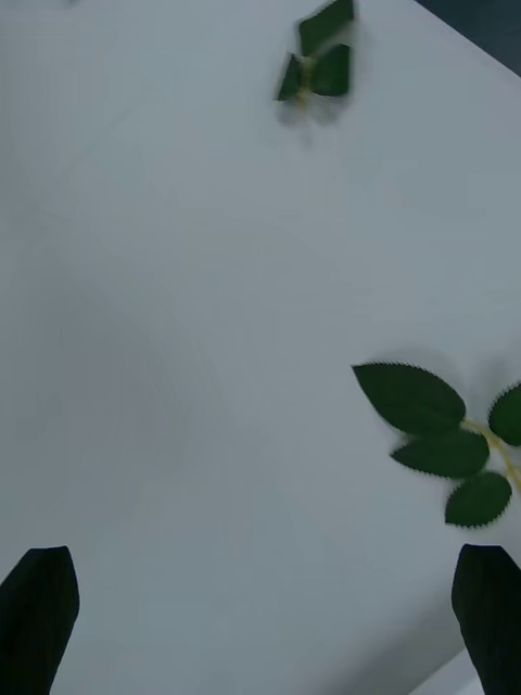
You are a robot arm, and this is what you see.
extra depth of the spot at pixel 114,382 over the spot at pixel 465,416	69 millimetres
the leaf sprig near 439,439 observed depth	273 millimetres
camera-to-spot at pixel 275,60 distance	341 millimetres
